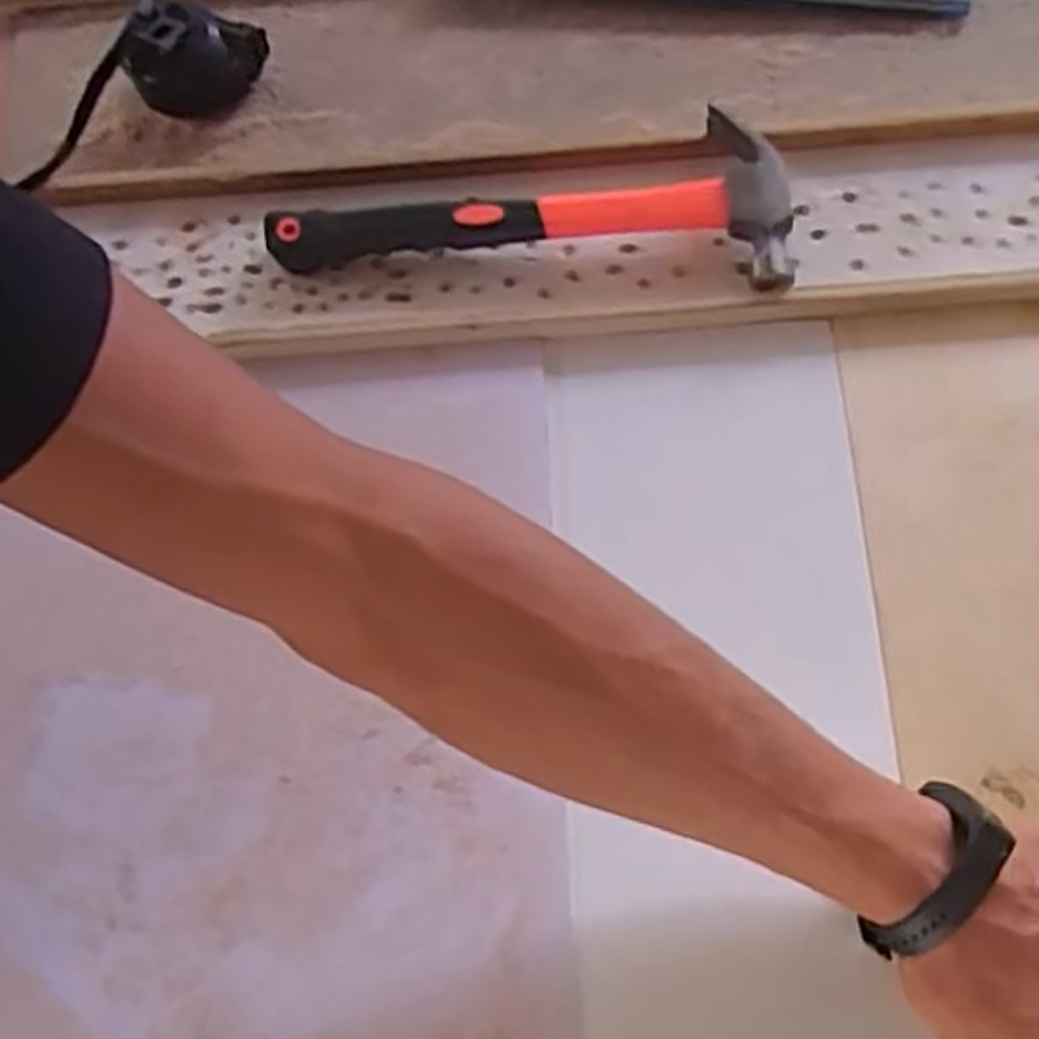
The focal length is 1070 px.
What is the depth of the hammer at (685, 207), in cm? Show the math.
Opposite edges: (267, 213), (793, 230)
True size across the view ≈ 26.8 cm
Size in pixels = √((793 − 267)² + (230 − 213)²) = 526 px
Depth = focal length × true size / size in pixels = 1070 × 26.8 / 526 = 54.5 cm
